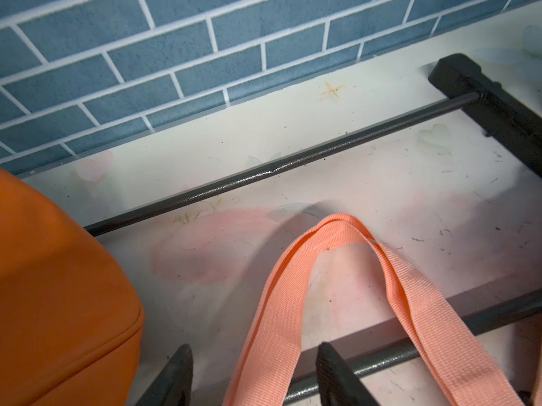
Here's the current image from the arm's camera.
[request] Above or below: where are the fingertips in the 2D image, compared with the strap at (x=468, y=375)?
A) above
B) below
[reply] A
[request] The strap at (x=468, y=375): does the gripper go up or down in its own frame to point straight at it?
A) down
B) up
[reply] A
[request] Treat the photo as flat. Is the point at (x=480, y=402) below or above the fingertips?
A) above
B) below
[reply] B
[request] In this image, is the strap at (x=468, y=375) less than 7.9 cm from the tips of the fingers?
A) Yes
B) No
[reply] B
